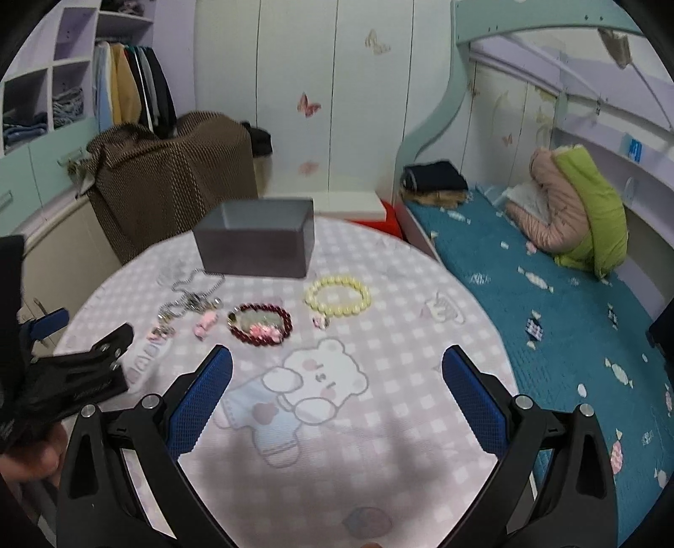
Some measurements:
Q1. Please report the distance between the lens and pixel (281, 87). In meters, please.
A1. It's 1.067 m away.

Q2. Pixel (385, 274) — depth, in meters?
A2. Its depth is about 0.329 m.

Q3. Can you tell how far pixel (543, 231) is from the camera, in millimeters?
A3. 906 mm or so.

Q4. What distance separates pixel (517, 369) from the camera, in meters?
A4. Estimated at 0.494 m.

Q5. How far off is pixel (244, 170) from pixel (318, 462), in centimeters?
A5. It comes to 101.7 cm.

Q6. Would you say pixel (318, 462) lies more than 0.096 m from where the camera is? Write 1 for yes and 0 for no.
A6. 1

